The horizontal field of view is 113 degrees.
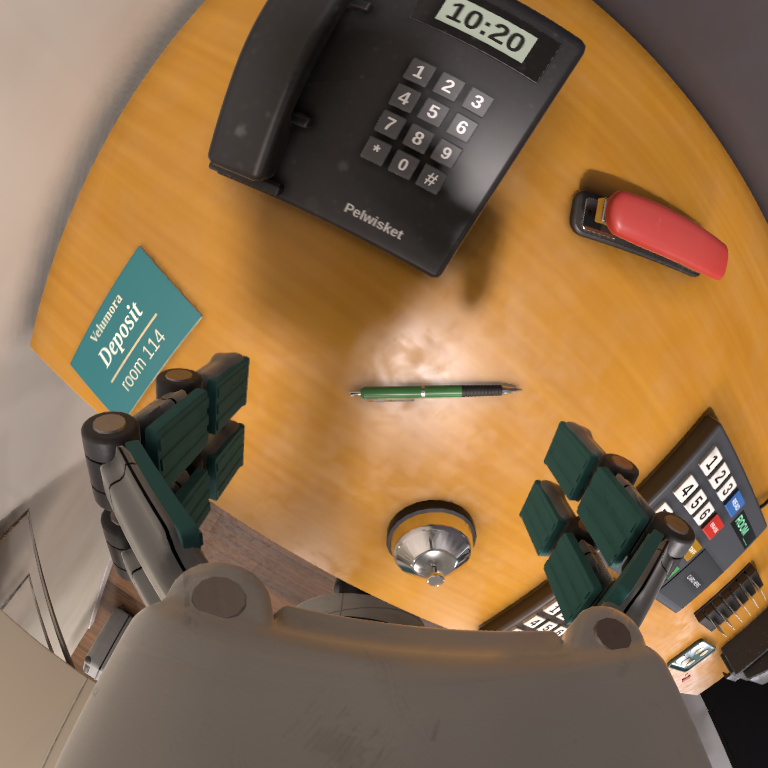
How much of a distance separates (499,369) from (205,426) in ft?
0.821

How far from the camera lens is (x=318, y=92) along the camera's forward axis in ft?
0.652

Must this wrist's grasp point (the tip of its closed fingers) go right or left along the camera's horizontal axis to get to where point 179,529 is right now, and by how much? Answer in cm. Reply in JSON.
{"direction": "left", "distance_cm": 3.9}

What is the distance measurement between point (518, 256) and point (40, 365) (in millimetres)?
576

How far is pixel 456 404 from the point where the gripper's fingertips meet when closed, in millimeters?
180

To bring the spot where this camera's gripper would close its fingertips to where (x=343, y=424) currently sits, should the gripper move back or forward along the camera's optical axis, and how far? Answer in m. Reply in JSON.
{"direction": "forward", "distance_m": 0.181}

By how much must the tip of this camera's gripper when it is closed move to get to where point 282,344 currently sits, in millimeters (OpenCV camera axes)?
(-87, -55, 157)

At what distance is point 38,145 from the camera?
0.598 feet

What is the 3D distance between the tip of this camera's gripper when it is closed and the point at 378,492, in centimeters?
22.0

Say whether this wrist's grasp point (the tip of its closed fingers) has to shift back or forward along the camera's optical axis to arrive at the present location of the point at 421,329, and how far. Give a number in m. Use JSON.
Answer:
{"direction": "forward", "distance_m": 0.150}

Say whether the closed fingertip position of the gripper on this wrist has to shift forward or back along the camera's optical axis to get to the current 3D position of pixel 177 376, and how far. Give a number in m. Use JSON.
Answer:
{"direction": "back", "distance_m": 0.043}

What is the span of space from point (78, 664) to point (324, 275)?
5287 millimetres

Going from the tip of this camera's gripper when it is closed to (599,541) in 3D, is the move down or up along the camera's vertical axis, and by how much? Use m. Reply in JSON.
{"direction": "down", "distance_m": 0.024}

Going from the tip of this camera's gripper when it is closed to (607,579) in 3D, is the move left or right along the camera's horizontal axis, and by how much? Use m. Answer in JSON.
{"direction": "right", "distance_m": 0.066}

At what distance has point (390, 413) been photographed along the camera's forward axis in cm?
32.3

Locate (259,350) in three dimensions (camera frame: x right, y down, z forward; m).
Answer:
(-0.102, -0.027, 0.306)

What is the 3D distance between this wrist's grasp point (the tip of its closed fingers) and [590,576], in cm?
8.4

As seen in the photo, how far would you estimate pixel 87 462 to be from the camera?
70 mm

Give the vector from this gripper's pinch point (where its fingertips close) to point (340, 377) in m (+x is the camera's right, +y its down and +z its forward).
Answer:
(-0.041, -0.029, 0.166)

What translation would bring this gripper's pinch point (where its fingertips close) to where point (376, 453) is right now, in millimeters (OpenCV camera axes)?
(-12, 37, 190)
